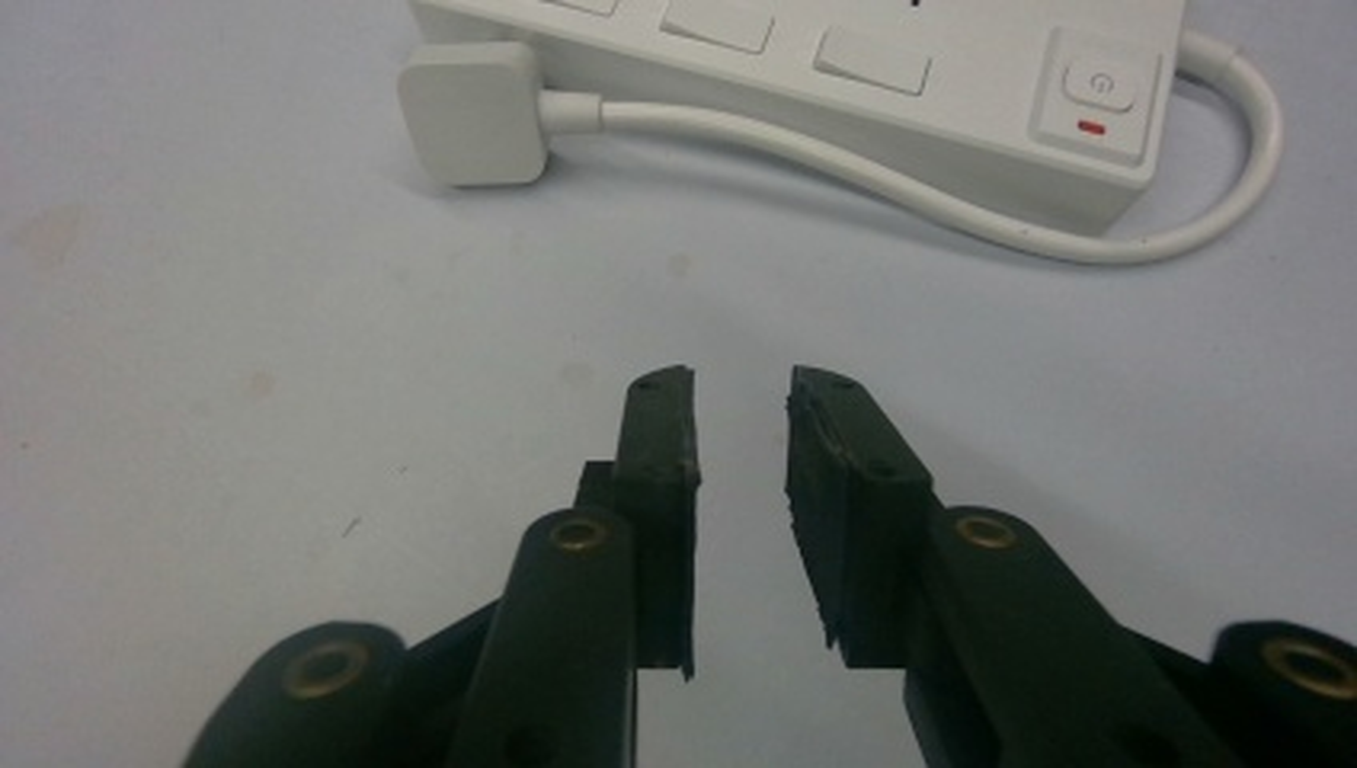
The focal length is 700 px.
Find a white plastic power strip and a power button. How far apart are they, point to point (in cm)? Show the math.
White plastic power strip: at (987, 97), depth ≈ 18.2 cm
Power button: at (1099, 81), depth ≈ 17.9 cm
Offset across the image ≈ 2.8 cm
Depth offset = 18.2 − 17.9 = 0.3 cm
Total distance = √(offset across the image² + depth offset²) = √(2.8² + 0.3²) = 2.8 cm
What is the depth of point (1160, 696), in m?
0.052
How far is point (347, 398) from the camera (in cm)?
19.1
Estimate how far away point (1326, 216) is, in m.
0.195
